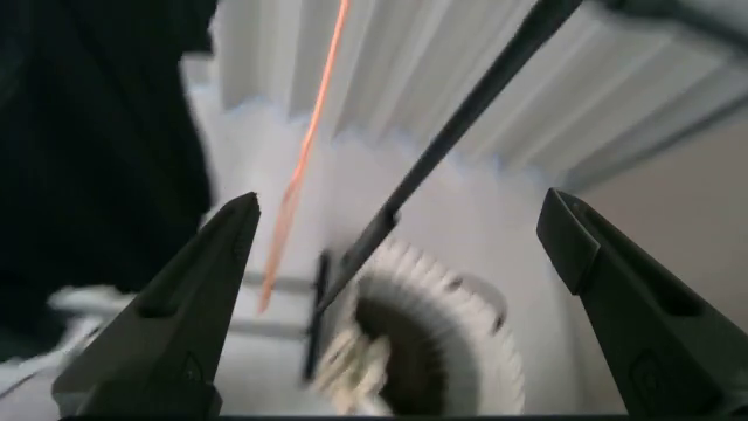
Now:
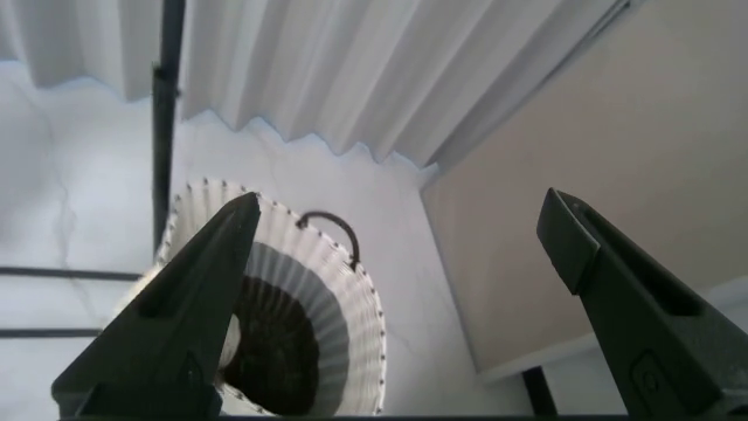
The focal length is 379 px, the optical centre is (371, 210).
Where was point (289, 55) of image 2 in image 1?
[436, 83]
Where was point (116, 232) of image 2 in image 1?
[285, 244]
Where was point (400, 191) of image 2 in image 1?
[527, 205]
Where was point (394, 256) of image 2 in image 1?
[516, 275]
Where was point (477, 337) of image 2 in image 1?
[594, 367]
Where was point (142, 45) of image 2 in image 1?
[307, 77]
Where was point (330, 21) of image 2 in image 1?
[483, 57]
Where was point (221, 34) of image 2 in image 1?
[377, 68]
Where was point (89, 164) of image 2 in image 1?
[263, 181]
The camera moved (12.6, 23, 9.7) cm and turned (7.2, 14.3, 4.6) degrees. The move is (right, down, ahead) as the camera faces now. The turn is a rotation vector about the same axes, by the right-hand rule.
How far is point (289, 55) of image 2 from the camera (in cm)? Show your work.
Same point in image 1: (436, 83)
Lens distortion: small
Corrected for the turn = (436, 83) rotated by (-7.2, -14.3, -4.6) degrees = (332, 134)
Shift in y = 134 − 55 = 79 px
Pixels from centre = 134 − 210 = -76 px
Depth = (focal length × move down − pixels from centre × move ahead) ÷ shift = (379 × 23 − (-76) × 9.7) ÷ 79 = (8717 − (-737.2)) ÷ 79 = 9454.2 ÷ 79 = 119.7 cm
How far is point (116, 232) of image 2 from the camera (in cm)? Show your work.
Same point in image 1: (285, 244)
Lens distortion: small
Corrected for the turn = (285, 244) rotated by (-7.2, -14.3, -4.6) degrees = (179, 310)
Shift in y = 310 − 232 = 78 px
Pixels from centre = 310 − 210 = 100 px
Depth = (focal length × move down − pixels from centre × move ahead) ÷ shift = (379 × 23 − 100 × 9.7) ÷ 78 = (8717 − 970) ÷ 78 = 7747 ÷ 78 = 99.3 cm
